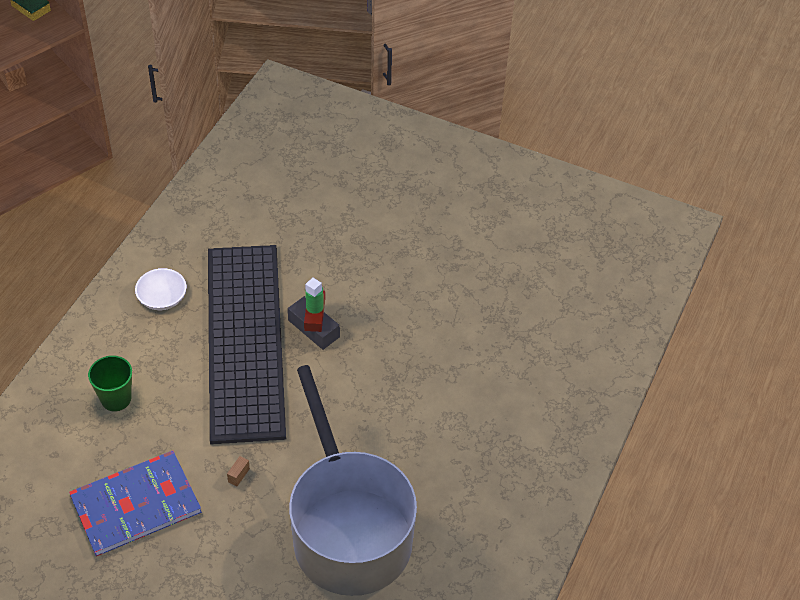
**what is distance of the surface at column 327, row 476 to the camera
Use m. Format: JSON**
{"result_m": 2.3}

**Who's farther from the camera here, the surface at column 434, row 107 or the cylinder @ column 314, row 302? Format: JSON**
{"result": "surface at column 434, row 107"}

**I'd like the distance from the camera to the keyboard @ column 245, row 346. Use m. Format: JSON**
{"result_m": 2.5}

**How far is it from the cylinder @ column 314, row 302 over to the book @ column 135, row 502 in m? Format: JSON**
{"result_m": 0.5}

**Measure the surface at column 39, row 167 to the block @ column 317, row 337, straight line. Use m. Format: JSON**
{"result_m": 1.6}

